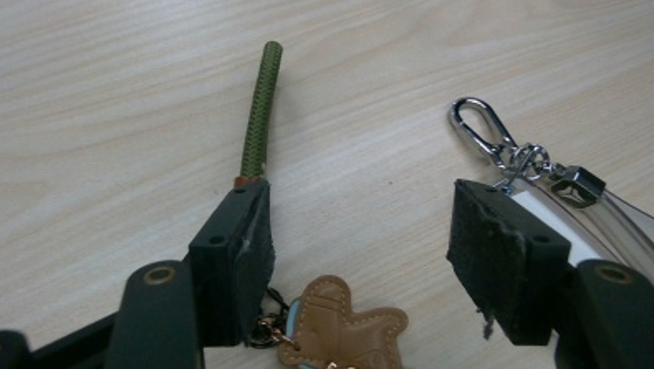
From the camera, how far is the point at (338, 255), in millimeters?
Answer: 152 millimeters or so.
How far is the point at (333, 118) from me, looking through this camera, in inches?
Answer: Roughly 7 inches from the viewpoint.
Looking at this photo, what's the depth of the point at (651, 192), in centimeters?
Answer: Somewhere near 17 centimeters.
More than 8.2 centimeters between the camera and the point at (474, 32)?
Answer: Yes
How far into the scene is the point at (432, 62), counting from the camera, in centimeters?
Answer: Maybe 19 centimeters.
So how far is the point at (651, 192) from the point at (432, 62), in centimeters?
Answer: Best guess: 12 centimeters.
